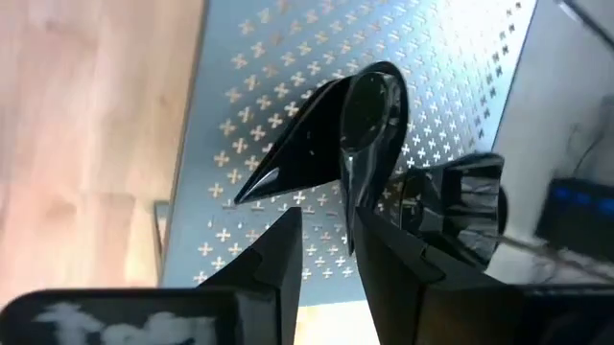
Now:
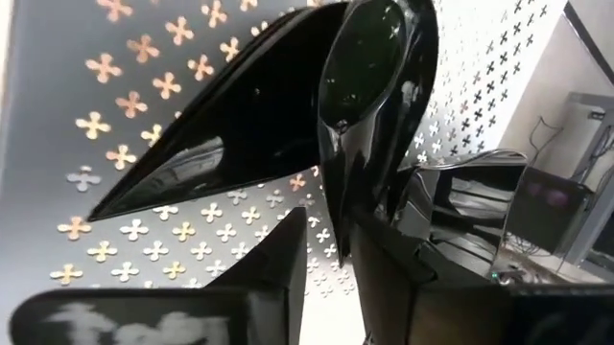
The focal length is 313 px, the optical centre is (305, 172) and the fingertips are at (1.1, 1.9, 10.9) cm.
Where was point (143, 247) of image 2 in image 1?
[262, 220]
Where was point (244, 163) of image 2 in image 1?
[305, 174]
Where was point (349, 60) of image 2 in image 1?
[352, 115]
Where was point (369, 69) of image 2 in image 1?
[366, 120]
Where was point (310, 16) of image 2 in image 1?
[336, 84]
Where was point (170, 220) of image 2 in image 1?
[276, 203]
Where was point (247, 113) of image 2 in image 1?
[304, 144]
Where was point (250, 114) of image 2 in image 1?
[306, 144]
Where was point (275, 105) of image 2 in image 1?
[320, 138]
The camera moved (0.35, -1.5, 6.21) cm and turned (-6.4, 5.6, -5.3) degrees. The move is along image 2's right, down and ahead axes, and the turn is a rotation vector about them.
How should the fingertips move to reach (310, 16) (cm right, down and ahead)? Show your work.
Match in image 1: (336, 84)
Lens distortion: small
With the camera's turn undone = (336, 84) rotated by (6.4, -5.6, 5.3) degrees = (316, 48)
Disparity in y = 48 - 16 = 32 px
Pixels from centre = 48 - 172 = -124 px
Depth = (focal length * move down - pixels from centre * move ahead) / disparity = (313 * (-1.5) - (-124) * 6.21) / 32 = (-469.5 - (-770.04)) / 32 = 300.54 / 32 = 9.4 cm
Right of the camera = (x - centre x) * depth / focal length = (310 - 305) * 9.4 / 313 = 0.2 cm
Down from the camera = (y - centre y) * depth / focal length = (16 - 172) * 9.4 / 313 = -4.7 cm
Offset = (right, down, depth) - fingertips = (0.2, -4.7, 9.4) - (1.1, 1.9, 10.9) = (-0.9, -6.6, -1.5) cm
Between the fingers? no
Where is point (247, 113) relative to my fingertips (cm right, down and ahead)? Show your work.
Match in image 1: (304, 144)
Lens distortion: small
With the camera's turn undone = (304, 144) rotated by (6.4, -5.6, 5.3) degrees = (277, 107)
Disparity in x = 277 - 247 = 30 px
Pixels from centre = 277 - 305 = -28 px
Depth = (focal length * move right - pixels from centre * move ahead) / disparity = (313 * 0.35 - (-28) * 6.21) / 30 = (109.55 - (-173.88)) / 30 = 283.43 / 30 = 9.4 cm
Right of the camera = (x - centre x) * depth / focal length = (247 - 305) * 9.4 / 313 = -1.7 cm
Down from the camera = (y - centre y) * depth / focal length = (113 - 172) * 9.4 / 313 = -1.8 cm
Offset = (right, down, depth) - fingertips = (-1.7, -1.8, 9.4) - (1.1, 1.9, 10.9) = (-2.8, -3.7, -1.5) cm
Between the fingers? no
